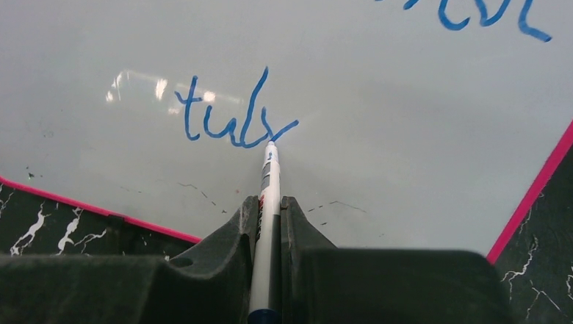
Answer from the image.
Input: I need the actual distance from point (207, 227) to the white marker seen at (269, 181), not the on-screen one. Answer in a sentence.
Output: Measured point to point, point (207, 227) and the white marker seen at (269, 181) are 11.6 cm apart.
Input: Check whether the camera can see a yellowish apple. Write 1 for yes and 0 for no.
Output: 0
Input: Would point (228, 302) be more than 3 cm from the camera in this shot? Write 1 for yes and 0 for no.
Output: 1
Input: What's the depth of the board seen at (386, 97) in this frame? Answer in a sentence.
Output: The z-distance from the camera to the board seen at (386, 97) is 17.5 cm.
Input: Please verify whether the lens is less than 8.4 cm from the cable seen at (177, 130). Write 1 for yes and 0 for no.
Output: There isn't a cable in this view.
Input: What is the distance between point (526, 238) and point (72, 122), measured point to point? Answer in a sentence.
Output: The vector from point (526, 238) to point (72, 122) has a length of 39.3 cm.
